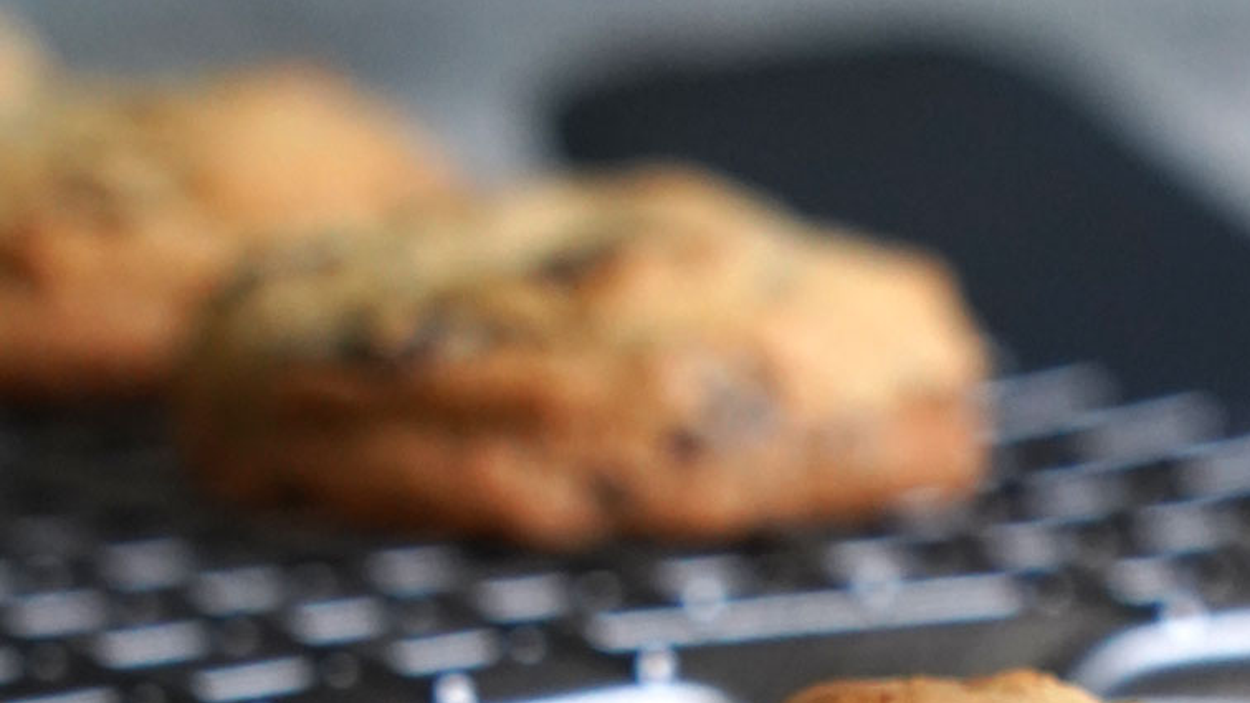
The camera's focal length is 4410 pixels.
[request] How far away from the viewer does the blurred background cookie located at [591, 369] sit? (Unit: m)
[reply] 0.425 m
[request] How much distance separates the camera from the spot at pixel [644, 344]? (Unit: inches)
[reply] 16.9 in
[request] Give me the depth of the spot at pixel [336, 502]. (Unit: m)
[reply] 0.428 m
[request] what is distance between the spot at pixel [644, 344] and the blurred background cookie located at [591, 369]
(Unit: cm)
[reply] 0.8 cm
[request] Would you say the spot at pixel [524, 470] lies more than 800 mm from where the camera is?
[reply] no
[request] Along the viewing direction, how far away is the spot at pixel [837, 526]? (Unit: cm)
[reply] 43.6 cm
